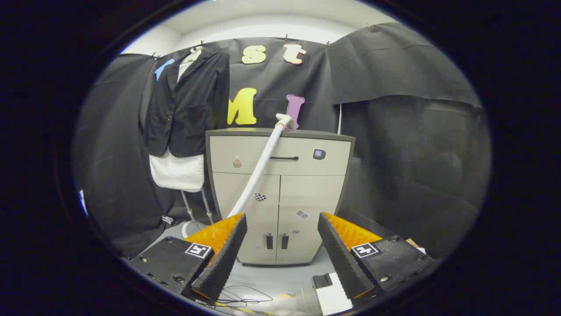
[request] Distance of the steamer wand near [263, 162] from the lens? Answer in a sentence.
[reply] In this image, the depth of the steamer wand near [263, 162] is roughly 36.6 centimetres.
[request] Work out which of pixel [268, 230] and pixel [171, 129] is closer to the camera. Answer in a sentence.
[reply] In the depth comparison of pixel [268, 230] and pixel [171, 129], the closer one is pixel [171, 129].
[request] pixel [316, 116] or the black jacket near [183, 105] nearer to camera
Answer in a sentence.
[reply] Between the black jacket near [183, 105] and pixel [316, 116], the nearer to the camera turns out to be the black jacket near [183, 105].
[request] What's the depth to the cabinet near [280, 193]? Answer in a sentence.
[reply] The cabinet near [280, 193] lies at roughly 52.3 centimetres from the camera.
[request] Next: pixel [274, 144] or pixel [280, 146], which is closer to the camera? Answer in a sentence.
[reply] Pixel [274, 144] and pixel [280, 146] differ in depth, and the closer of them is pixel [274, 144].
